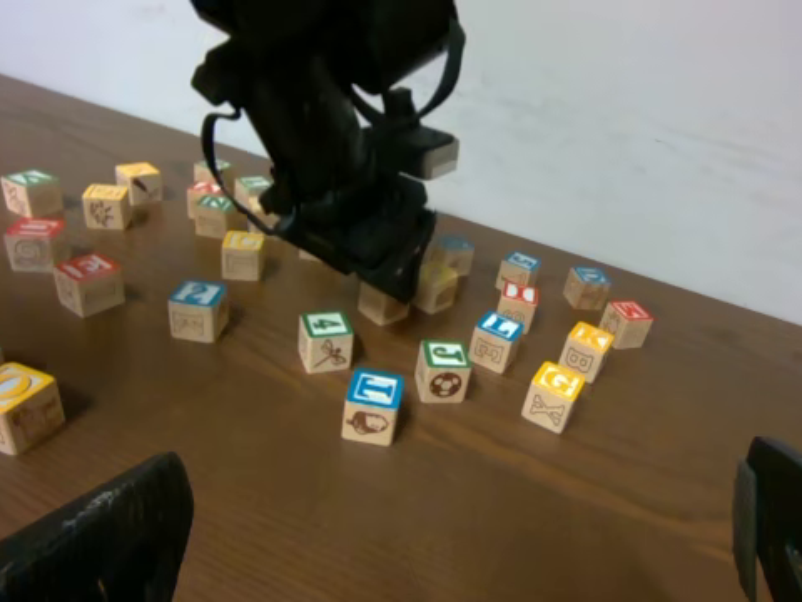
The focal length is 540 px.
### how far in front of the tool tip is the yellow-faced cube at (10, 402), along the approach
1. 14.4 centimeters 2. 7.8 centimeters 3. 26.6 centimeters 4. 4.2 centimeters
1

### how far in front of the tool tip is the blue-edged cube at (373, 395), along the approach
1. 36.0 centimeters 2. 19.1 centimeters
2

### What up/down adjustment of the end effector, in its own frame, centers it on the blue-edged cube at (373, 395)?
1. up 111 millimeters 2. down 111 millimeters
2

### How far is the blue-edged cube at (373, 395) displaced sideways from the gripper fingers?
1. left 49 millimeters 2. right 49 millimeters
1

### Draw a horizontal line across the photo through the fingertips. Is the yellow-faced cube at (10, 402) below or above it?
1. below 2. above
2

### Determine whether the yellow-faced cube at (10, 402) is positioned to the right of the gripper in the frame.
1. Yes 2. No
2

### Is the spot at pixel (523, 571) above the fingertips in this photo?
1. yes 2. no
2

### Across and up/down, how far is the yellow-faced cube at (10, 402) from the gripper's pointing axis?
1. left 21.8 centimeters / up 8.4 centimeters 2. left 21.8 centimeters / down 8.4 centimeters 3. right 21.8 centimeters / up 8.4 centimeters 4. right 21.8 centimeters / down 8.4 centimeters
2

